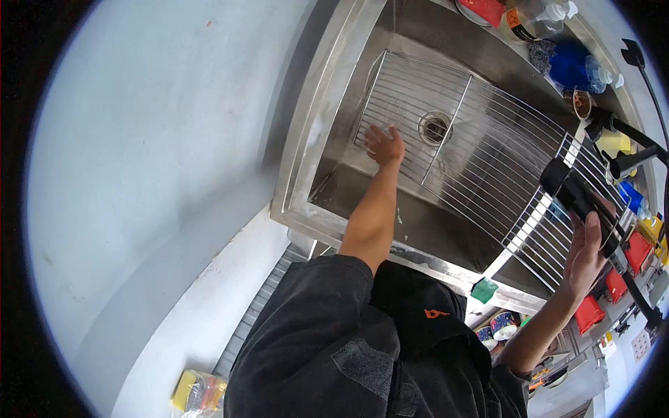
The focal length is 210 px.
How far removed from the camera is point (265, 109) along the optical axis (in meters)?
0.429

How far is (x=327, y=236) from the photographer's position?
494 millimetres

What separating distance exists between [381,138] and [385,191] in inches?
9.38

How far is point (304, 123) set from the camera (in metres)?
0.378

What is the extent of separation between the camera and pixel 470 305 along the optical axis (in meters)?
1.762

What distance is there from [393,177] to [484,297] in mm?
462

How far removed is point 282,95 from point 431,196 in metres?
0.566

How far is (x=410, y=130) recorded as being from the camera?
620 millimetres

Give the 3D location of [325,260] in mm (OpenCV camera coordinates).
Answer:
(-40, 72, 281)

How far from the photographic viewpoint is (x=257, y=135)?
45.6cm

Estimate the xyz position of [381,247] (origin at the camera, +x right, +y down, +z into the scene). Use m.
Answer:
(0.042, 0.063, 0.333)

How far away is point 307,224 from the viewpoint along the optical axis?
0.494 m

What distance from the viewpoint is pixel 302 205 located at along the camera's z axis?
0.479 metres

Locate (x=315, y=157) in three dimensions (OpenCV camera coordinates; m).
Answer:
(-0.079, -0.101, 0.421)

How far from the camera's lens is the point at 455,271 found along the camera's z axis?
50.7 centimetres
